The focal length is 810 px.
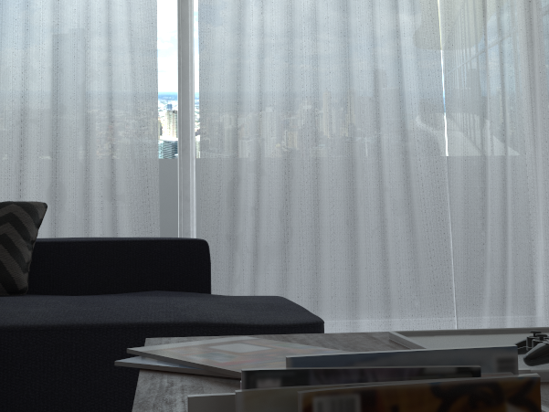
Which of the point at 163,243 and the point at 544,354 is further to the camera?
the point at 163,243

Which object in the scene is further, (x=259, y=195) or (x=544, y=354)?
(x=259, y=195)

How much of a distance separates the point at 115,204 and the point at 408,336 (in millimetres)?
2319

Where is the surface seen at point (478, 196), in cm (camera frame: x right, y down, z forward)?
(91, -4, 366)

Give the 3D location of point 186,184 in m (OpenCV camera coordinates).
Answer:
(-0.40, -0.10, 3.64)

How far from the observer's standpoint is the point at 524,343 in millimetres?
1131

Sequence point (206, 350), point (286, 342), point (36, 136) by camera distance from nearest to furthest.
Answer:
point (206, 350), point (286, 342), point (36, 136)

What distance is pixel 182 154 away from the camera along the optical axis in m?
3.64

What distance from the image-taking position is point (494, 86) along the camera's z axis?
3.74 meters

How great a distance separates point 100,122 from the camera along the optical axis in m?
3.55

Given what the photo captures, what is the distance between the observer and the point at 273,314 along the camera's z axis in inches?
89.2

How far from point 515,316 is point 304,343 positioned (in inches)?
103

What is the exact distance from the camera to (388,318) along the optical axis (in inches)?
141

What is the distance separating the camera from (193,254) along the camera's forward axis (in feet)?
9.54

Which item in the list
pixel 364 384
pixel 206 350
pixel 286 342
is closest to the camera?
pixel 364 384

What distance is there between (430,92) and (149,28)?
51.6 inches

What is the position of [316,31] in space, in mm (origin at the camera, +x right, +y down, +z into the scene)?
(190, -788, 3601)

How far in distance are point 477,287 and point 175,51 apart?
1719 millimetres

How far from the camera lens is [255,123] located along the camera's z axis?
3566 mm

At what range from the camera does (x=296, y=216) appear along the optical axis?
3.58m

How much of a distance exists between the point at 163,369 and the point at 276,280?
8.17 feet

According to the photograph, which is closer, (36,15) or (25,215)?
(25,215)

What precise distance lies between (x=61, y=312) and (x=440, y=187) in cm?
204
